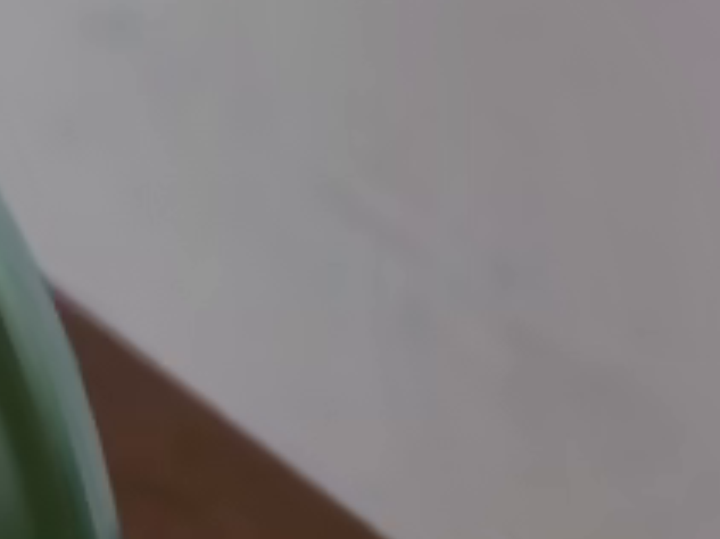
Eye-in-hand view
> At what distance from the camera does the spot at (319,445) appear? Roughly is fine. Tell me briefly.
Approximately 576 millimetres.
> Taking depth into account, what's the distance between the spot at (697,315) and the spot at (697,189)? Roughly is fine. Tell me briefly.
approx 58 millimetres
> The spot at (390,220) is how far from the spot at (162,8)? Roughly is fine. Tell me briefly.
The distance is about 138 millimetres.
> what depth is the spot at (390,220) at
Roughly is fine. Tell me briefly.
Maybe 509 millimetres.
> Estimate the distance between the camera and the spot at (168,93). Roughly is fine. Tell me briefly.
It's about 493 millimetres away.
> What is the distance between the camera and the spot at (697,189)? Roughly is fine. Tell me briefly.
Approximately 489 millimetres.
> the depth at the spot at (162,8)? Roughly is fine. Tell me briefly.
Approximately 475 millimetres.
